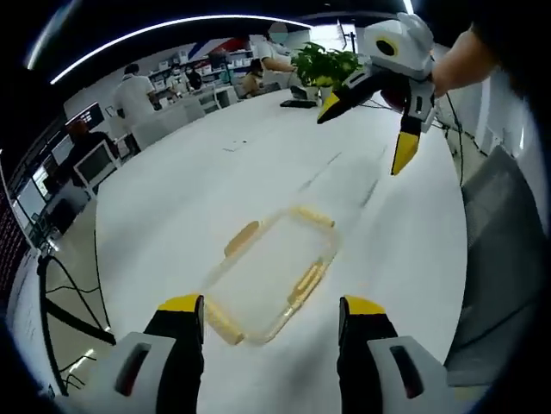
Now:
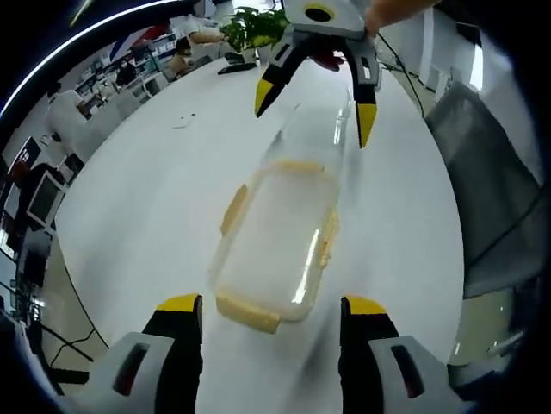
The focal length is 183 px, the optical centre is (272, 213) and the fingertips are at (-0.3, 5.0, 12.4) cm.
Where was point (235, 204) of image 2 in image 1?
[243, 235]
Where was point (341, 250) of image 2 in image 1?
[316, 301]
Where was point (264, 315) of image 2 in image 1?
[233, 329]
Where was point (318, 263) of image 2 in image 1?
[290, 305]
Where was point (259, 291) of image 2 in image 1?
[239, 310]
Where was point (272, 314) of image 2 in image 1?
[240, 331]
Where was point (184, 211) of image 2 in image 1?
[206, 226]
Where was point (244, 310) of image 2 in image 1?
[219, 321]
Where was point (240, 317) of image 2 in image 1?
[215, 326]
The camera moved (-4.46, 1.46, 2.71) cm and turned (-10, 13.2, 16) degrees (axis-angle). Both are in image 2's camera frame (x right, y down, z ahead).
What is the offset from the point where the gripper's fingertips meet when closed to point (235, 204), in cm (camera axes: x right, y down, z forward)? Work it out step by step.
Same point in image 1: (243, 235)
Lens distortion: small
Without the rotation = (243, 235) rotated by (10, -13.2, -16) degrees = (202, 217)
Shift in x = 202 - 235 = -33 px
Pixels from centre = 202 - 272 = -70 px
Depth = (focal length * move right - pixels from centre * move ahead) / shift = (183 * (-4.46) - (-70) * 2.71) / (-33) = (-816.18 - (-189.7)) / (-33) = -626.48 / (-33) = 19.0 cm
Right of the camera = (x - centre x) * depth / focal length = (235 - 272) * 19.0 / 183 = -3.8 cm
Down from the camera = (y - centre y) * depth / focal length = (204 - 213) * 19.0 / 183 = -0.9 cm
Offset = (right, down, depth) - fingertips = (-3.8, -0.9, 19.0) - (-0.3, 5.0, 12.4) = (-3.5, -5.9, 6.6) cm
Between the fingers? no
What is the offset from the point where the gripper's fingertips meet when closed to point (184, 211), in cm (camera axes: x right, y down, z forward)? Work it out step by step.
Same point in image 1: (206, 226)
Lens distortion: too large to triangulate
Depth ≈ 22.9 cm
Right of the camera ≈ -12.0 cm
Down from the camera ≈ -0.2 cm
Offset = (right, down, depth) - fingertips = (-12.0, -0.2, 22.9) - (-0.3, 5.0, 12.4) = (-11.7, -5.2, 10.5) cm
Between the fingers? no
